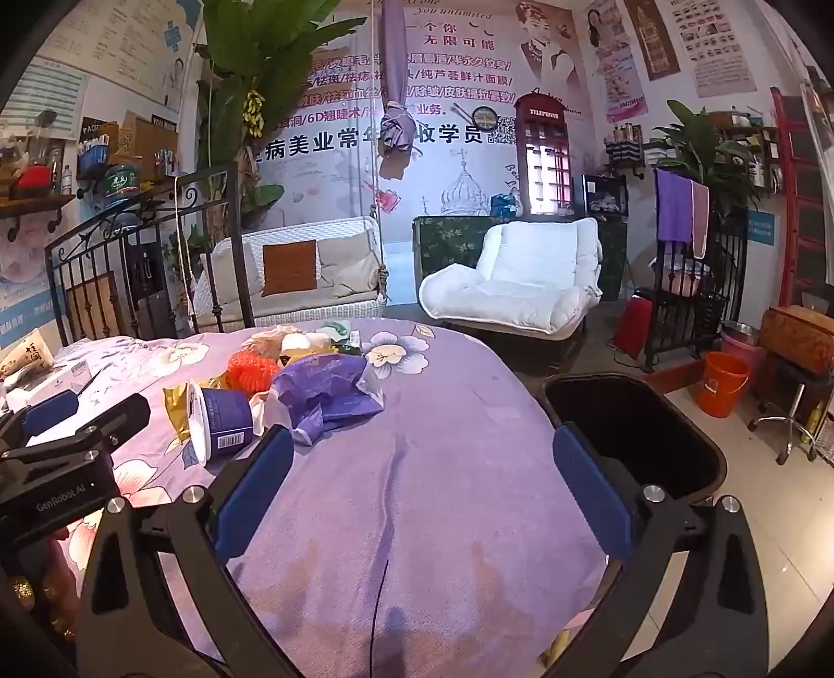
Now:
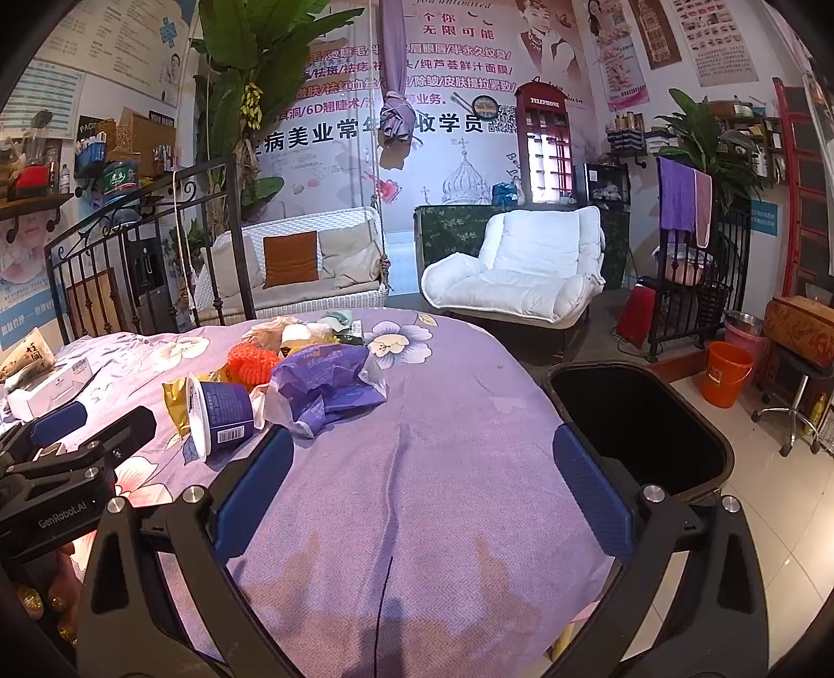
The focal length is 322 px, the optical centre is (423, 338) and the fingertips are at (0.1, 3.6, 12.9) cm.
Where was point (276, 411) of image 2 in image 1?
[276, 418]
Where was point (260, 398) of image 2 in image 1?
[260, 405]
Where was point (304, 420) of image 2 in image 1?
[302, 427]
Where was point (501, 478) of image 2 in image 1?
[494, 486]
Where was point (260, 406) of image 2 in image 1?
[259, 413]
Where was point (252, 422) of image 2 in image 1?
[252, 428]
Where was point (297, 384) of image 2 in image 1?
[296, 392]
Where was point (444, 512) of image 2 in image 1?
[438, 519]
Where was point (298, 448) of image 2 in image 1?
[297, 454]
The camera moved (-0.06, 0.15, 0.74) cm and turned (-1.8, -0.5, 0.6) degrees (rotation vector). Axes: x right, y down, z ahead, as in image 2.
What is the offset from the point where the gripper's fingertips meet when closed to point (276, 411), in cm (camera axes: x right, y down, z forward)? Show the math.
Same point in image 1: (276, 418)
Lens distortion: too large to triangulate
Depth by eye: about 28.1 cm
Right of the camera: about -14.1 cm
Down from the camera: about 7.0 cm
From the fingertips = (right, down, depth) - fingertips = (-14.1, 7.0, 28.1) - (0.1, 3.6, 12.9) = (-14.2, 3.4, 15.2) cm
Would closing now pinch that exact spot? no
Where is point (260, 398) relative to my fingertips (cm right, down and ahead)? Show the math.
Same point in image 1: (260, 405)
Lens distortion: too large to triangulate
Depth by eye: about 31.4 cm
Right of the camera: about -17.7 cm
Down from the camera: about 6.5 cm
From the fingertips = (right, down, depth) - fingertips = (-17.7, 6.5, 31.4) - (0.1, 3.6, 12.9) = (-17.8, 2.9, 18.5) cm
Would closing now pinch that exact spot? no
